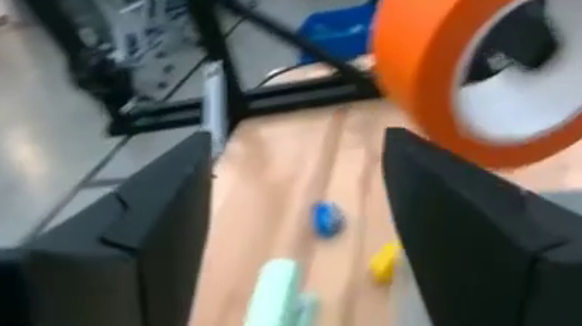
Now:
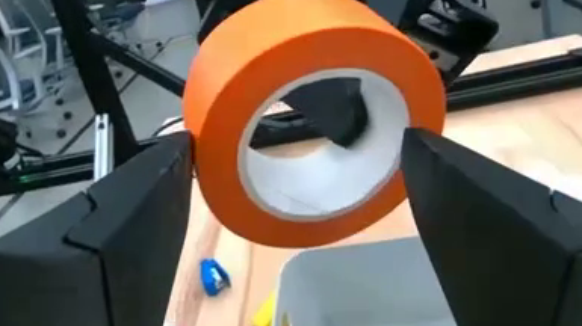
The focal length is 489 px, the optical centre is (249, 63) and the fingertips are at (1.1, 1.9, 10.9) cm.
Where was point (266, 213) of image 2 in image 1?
[468, 139]
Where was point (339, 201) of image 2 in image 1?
[535, 126]
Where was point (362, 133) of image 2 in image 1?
[553, 55]
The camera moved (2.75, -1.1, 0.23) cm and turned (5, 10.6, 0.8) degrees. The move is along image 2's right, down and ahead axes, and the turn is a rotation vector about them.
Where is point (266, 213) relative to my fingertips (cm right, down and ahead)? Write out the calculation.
Same point in image 1: (468, 139)
Lens distortion: small
With the camera's turn undone = (468, 139) rotated by (-5, -10.6, -0.8) degrees = (370, 175)
Disparity in x = 370 - 266 = 104 px
Pixels from centre = 370 - 249 = 121 px
Depth = (focal length * move right - pixels from centre * move ahead) / disparity = (489 * 2.75 - 121 * 0.23) / 104 = (1344.75 - 27.83) / 104 = 1316.92 / 104 = 12.7 cm
Right of the camera = (x - centre x) * depth / focal length = (266 - 249) * 12.7 / 489 = 0.4 cm
Down from the camera = (y - centre y) * depth / focal length = (213 - 63) * 12.7 / 489 = 3.9 cm
Offset = (right, down, depth) - fingertips = (0.4, 3.9, 12.7) - (1.1, 1.9, 10.9) = (-0.7, 2.0, 1.8) cm
If I closed now, would that point be between the fingertips? no
